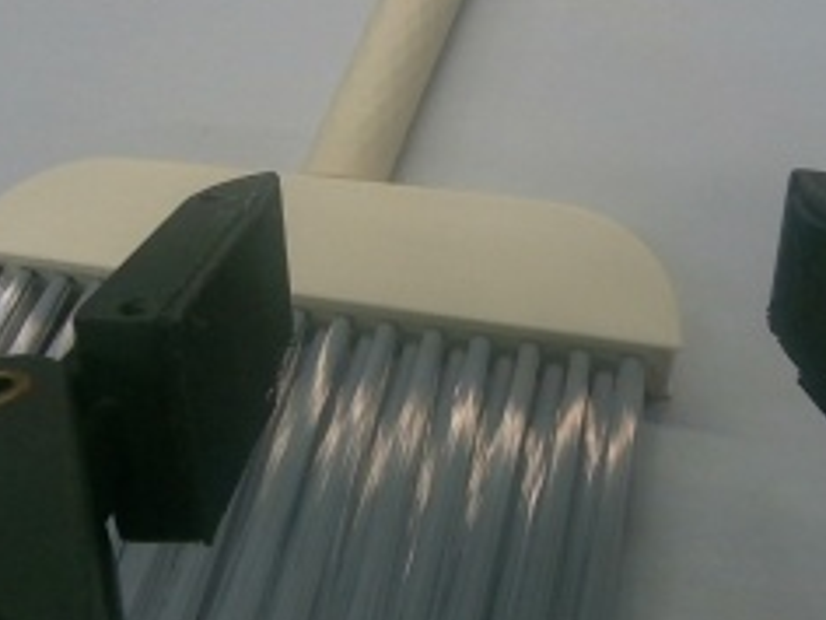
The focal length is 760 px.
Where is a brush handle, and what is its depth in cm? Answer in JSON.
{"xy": [372, 106], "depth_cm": 19.9}
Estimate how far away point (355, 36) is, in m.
0.229
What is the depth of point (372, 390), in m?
0.151
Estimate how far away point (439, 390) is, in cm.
15.2
